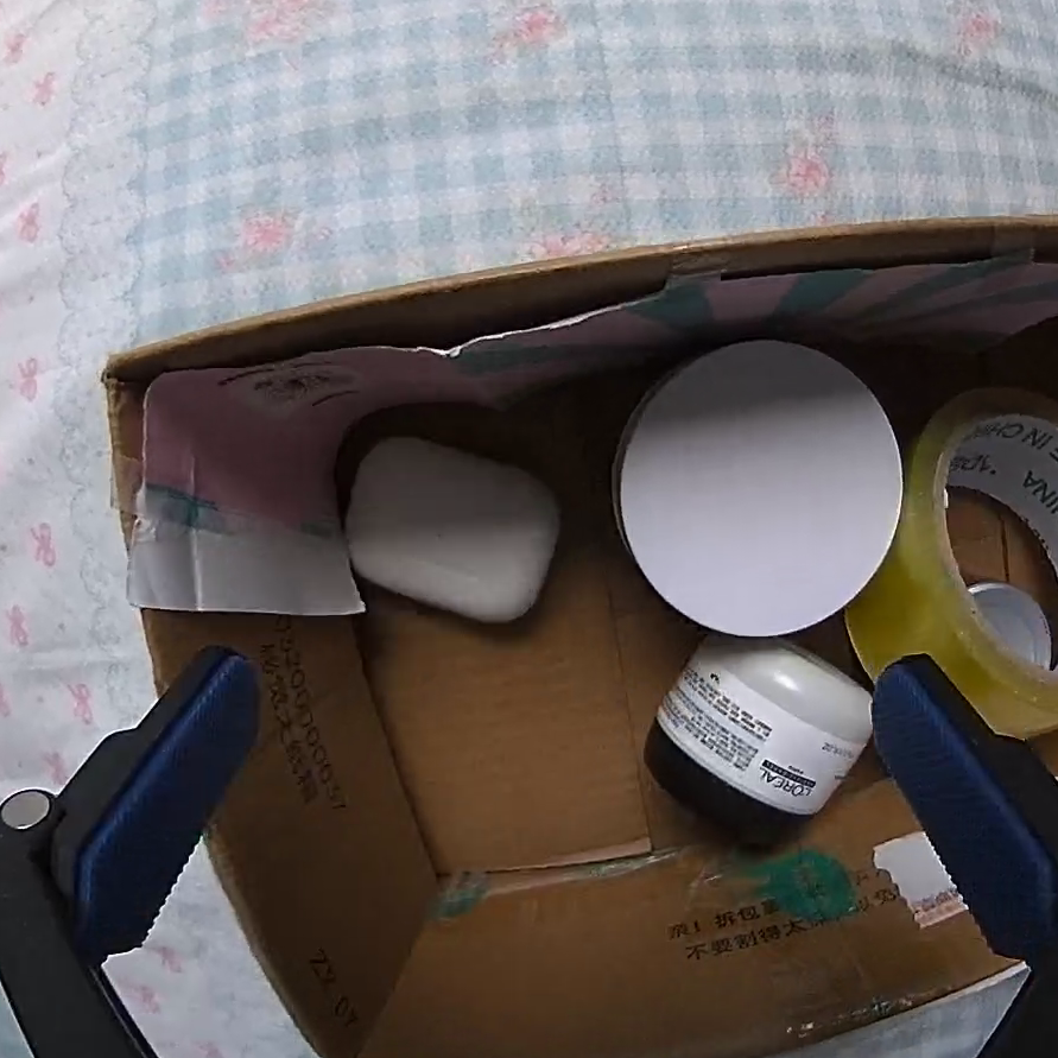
> Is the white earbud case at x=450, y=531 sitting left or right of the small jar at x=752, y=743 in the photo?
left
> If the robot picked up the cardboard box at x=378, y=933, would it need to carry it left or right to reach the small jar at x=752, y=743?
right
> The cardboard box at x=378, y=933 is the goal: which vertical direction on screen gets the flat white lid at x=759, y=489 there?
down
